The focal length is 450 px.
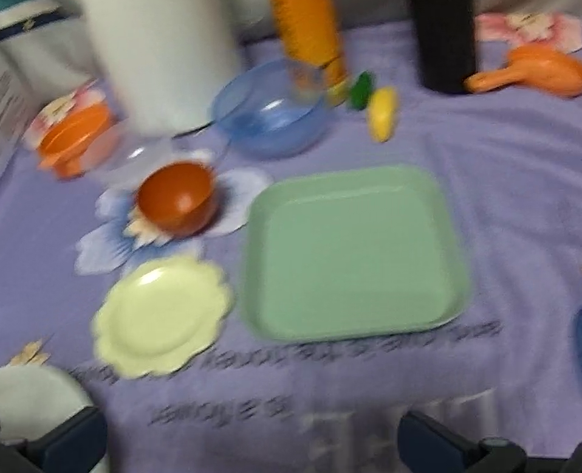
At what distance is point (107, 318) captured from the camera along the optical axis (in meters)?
0.295

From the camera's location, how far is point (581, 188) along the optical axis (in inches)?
11.71

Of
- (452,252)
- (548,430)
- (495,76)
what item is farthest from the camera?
(495,76)

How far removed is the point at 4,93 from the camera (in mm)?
532

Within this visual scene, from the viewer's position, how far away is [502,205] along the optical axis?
303 millimetres

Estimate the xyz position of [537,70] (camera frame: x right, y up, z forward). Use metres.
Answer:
(0.264, 0.186, 0.410)

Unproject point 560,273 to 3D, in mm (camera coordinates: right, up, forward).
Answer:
(174, -17, 253)

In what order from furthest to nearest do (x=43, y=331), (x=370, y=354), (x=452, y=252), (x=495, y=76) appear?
(x=495, y=76), (x=43, y=331), (x=452, y=252), (x=370, y=354)

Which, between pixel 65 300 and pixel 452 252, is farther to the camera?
pixel 65 300

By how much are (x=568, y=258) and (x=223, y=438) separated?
0.245m

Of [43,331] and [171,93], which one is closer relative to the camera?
[43,331]

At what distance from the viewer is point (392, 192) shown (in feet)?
1.082

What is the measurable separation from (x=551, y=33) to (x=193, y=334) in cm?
53.5

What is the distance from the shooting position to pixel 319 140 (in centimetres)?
39.6

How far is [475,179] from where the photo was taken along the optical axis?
1.070 feet

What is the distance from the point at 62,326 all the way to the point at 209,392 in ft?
0.476

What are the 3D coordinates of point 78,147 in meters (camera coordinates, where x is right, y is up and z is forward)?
(-0.215, 0.098, 0.422)

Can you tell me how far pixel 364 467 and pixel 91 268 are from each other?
0.874 feet

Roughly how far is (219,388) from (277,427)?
44 mm

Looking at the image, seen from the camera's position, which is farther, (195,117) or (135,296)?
(195,117)

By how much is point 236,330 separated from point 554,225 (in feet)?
0.759

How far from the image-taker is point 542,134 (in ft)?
1.132

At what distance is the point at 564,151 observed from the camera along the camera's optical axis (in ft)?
1.072
